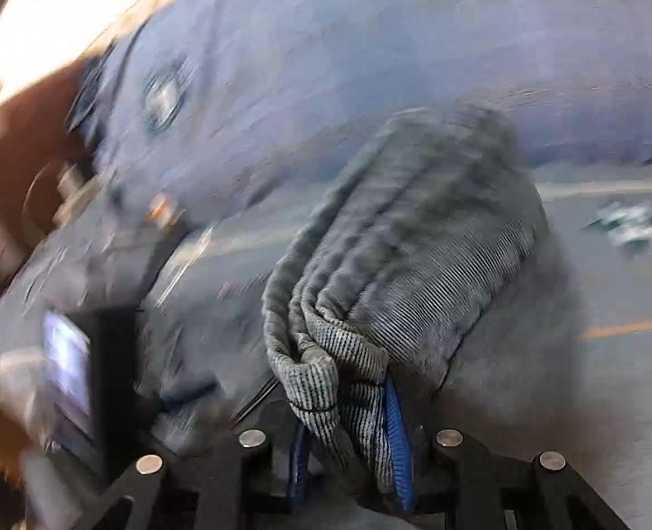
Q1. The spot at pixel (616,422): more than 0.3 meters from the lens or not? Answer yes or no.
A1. No

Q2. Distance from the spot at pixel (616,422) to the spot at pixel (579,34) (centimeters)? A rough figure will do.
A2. 45 centimeters

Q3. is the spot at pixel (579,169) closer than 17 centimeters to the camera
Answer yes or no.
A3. No

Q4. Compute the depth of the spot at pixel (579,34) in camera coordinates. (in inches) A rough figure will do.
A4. 11 inches

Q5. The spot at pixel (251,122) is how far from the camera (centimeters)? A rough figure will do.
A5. 50 centimeters

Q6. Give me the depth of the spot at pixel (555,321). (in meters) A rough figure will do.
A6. 0.20 meters

